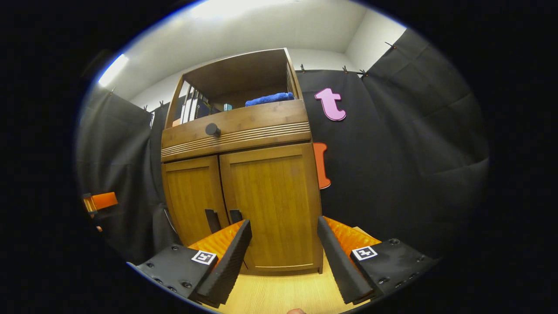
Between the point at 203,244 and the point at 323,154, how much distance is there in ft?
2.51

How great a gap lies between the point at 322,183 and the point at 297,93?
0.56 m

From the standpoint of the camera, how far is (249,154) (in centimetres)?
38.7

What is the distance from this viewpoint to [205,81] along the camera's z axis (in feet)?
2.06

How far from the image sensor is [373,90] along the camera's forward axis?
74.9 centimetres

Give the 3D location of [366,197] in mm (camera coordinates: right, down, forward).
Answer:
(540, 260, 724)

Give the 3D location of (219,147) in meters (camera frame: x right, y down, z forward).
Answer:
(-0.179, -0.045, 0.390)

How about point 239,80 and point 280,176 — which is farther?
point 239,80

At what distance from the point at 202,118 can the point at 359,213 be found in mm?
991

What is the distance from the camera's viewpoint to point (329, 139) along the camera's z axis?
2.556 ft

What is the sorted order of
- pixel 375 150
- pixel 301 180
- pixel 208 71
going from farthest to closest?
pixel 375 150
pixel 208 71
pixel 301 180

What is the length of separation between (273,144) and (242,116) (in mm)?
142

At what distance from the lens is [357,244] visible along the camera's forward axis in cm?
7.6

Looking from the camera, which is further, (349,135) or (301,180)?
(349,135)

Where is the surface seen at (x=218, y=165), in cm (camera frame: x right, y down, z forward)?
(-18.6, 1.7, 39.6)

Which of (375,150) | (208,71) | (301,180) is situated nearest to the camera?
(301,180)

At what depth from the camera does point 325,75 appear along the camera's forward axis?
823 mm

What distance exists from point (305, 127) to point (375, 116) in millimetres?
745

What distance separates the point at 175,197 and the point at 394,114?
48.88 inches

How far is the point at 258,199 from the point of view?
375 mm

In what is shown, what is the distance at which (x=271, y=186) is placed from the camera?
37.5cm

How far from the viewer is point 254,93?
0.78 meters

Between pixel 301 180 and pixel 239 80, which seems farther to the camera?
pixel 239 80
